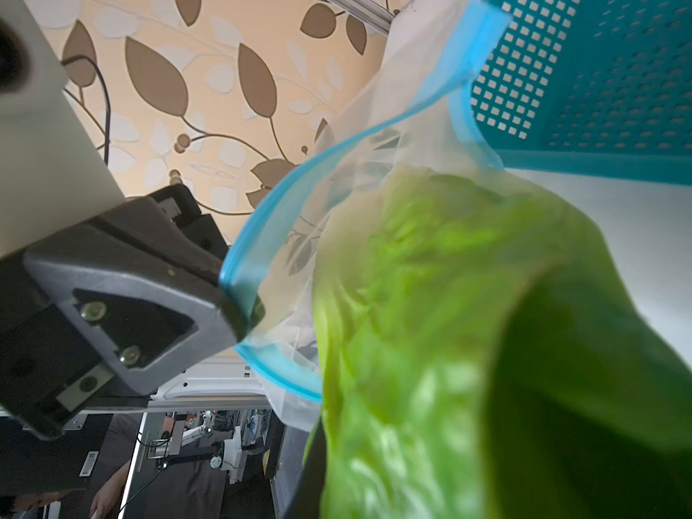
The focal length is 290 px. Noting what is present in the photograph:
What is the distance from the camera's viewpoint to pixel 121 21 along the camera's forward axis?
56.9 cm

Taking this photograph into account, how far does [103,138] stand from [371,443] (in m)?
0.792

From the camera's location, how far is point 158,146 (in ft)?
2.102

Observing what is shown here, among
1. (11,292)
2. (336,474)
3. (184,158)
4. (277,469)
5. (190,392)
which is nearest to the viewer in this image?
(336,474)

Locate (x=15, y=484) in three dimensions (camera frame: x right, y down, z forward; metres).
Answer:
(-0.784, 0.496, 0.690)

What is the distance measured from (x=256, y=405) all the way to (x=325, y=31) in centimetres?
79.8

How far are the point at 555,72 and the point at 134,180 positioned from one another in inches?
30.26

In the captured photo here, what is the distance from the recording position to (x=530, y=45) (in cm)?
30.5

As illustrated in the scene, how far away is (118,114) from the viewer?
1.975 feet

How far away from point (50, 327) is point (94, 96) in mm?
699

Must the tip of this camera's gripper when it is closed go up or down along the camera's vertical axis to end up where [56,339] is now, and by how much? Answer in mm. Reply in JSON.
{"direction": "up", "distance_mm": 19}

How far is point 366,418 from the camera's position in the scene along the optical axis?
0.232 ft

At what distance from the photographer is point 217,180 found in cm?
70.1

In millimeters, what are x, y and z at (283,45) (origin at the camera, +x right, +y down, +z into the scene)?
(-152, -480, 689)

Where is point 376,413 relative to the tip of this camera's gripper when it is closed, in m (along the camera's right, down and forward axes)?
(0.008, -0.015, -0.026)

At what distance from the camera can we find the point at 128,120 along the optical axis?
60.9 cm

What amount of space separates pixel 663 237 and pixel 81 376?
375 millimetres

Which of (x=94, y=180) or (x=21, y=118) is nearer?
(x=21, y=118)

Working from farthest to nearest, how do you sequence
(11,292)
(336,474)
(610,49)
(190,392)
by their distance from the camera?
(190,392)
(610,49)
(11,292)
(336,474)

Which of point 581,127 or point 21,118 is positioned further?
point 581,127

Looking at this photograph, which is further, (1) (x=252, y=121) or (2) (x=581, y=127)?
(1) (x=252, y=121)

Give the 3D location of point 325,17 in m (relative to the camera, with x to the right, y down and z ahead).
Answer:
(-0.053, -0.561, 0.711)

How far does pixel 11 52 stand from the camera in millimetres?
100

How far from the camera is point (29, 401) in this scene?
0.110 meters

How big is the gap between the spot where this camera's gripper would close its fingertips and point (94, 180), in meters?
0.142

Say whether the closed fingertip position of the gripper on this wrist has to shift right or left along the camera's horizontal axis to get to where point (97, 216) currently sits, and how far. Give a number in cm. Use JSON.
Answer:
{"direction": "left", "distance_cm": 10.3}
